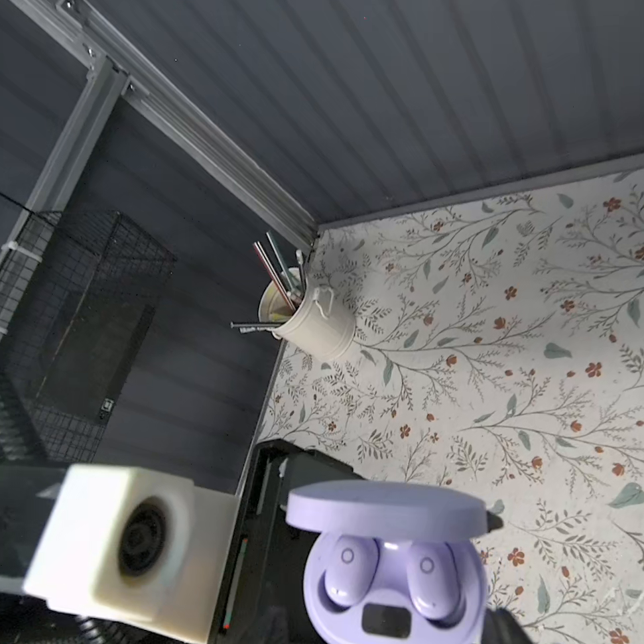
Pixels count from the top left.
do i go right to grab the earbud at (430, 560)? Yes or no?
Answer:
Yes
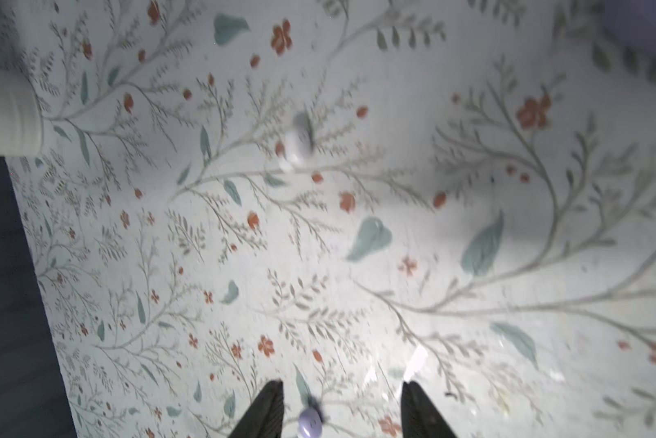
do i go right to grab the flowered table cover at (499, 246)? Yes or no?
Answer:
Yes
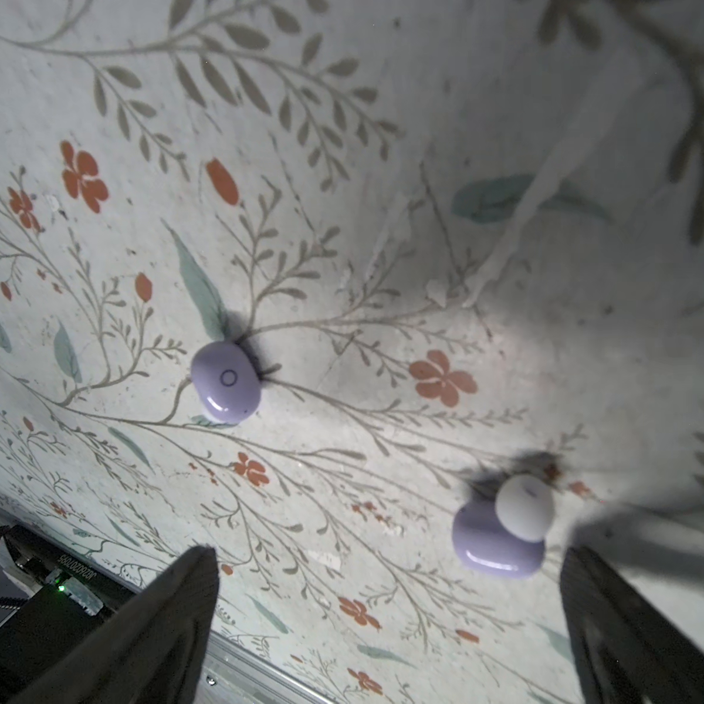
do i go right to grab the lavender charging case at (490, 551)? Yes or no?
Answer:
Yes
